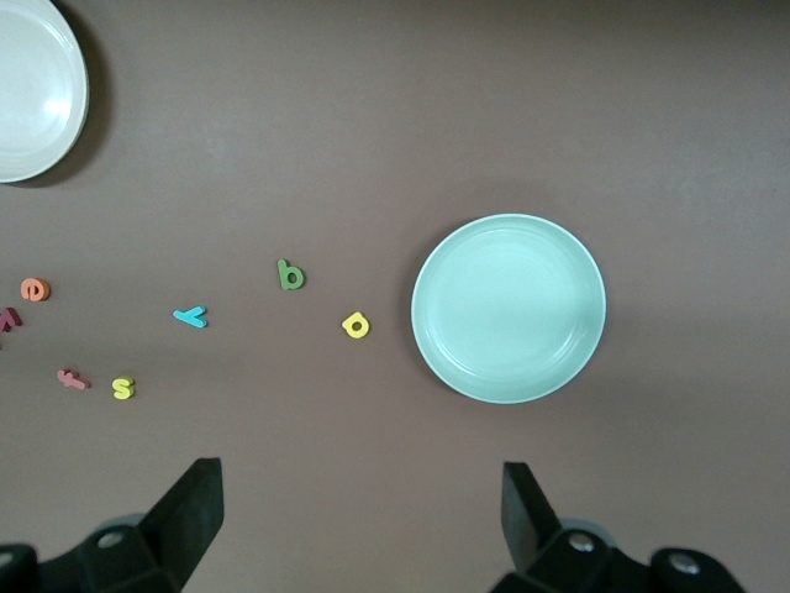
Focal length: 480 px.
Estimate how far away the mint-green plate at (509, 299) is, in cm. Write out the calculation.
Actual span ≈ 19.9 cm
Edge pixels: (411, 308), (605, 308)
Span in the image = 605 - 411 = 194 px
Distance = focal length * actual span / span in the image = 480 * 19.9 / 194 = 49.2 cm
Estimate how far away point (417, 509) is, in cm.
55.9
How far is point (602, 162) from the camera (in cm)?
48.4
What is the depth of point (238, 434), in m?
0.551
